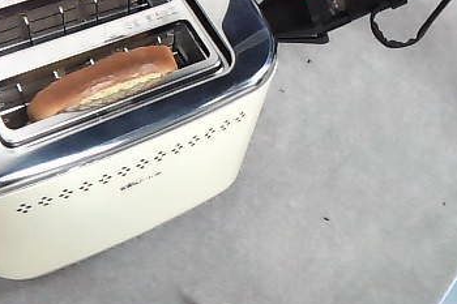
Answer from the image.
When it comes to actual width, the wider of the toaster and the bread is the toaster.
In camera directions, the toaster near (39, 195) must be moved to the bread near (124, 73) by 2.0 inches right, 2.9 inches up and 0.0 inches forward.
